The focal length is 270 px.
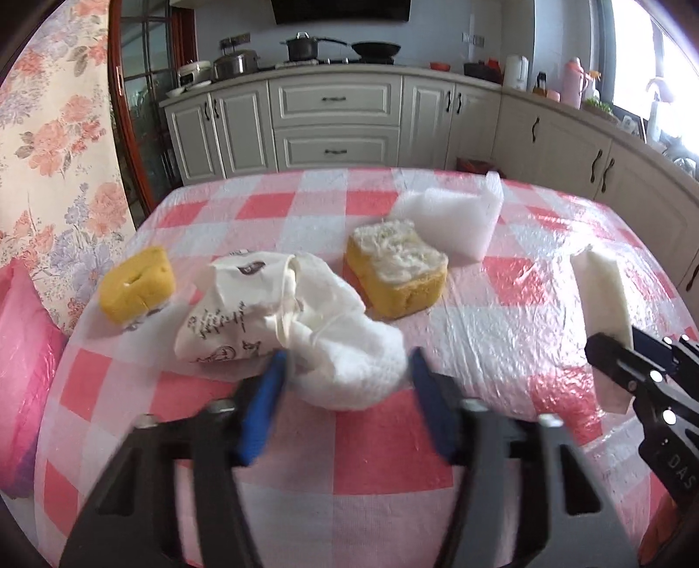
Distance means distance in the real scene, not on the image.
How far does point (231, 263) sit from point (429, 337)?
121mm

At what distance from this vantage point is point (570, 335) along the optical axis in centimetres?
14.9

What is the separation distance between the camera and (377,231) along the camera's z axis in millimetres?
180

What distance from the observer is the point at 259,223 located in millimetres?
248

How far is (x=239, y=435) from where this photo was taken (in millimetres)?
66

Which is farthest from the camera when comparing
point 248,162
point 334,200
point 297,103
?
point 248,162

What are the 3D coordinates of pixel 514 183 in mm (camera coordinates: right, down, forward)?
(251, -157, 330)

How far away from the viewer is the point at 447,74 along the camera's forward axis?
1032 mm

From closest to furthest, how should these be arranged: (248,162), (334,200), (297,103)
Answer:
(334,200)
(297,103)
(248,162)

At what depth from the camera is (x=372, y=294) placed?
165mm

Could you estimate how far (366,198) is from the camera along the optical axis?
0.276 m

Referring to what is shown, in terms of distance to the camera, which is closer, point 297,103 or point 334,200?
point 334,200

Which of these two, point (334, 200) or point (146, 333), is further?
point (334, 200)

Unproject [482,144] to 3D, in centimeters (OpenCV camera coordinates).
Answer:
(79.9, -84.9, 129.7)

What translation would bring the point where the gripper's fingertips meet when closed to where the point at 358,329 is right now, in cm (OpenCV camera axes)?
(0.4, -1.9, -2.9)

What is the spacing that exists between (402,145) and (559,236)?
1368mm

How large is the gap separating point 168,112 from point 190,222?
67.95 inches

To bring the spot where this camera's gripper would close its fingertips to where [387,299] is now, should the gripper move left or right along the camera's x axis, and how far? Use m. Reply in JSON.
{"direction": "right", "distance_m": 0.023}

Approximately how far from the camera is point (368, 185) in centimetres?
30.0

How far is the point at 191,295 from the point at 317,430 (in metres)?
0.139

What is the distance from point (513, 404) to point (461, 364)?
41 mm

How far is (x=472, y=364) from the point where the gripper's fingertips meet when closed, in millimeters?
75

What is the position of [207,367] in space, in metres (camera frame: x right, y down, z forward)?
(-0.085, 0.048, 0.142)

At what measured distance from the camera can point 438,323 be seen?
163 mm

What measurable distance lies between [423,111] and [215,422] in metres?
1.600

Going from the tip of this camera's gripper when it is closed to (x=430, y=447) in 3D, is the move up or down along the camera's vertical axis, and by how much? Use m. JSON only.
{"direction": "down", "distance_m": 0.044}
